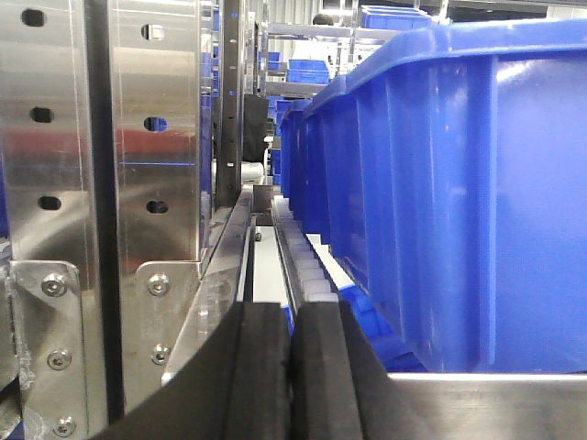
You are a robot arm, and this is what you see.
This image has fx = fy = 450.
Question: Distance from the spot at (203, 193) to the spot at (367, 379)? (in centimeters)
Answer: They're about 20.5 centimeters apart.

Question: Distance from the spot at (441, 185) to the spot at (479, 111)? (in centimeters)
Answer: They're about 3.7 centimeters apart.

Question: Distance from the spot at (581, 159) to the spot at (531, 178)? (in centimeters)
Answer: They're about 2.1 centimeters apart.

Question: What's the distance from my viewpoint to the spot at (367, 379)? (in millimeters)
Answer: About 82 millimeters.

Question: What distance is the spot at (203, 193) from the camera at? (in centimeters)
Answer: 27.4 centimeters or so.

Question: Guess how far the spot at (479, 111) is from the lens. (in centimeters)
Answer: Roughly 20.3 centimeters from the viewpoint.

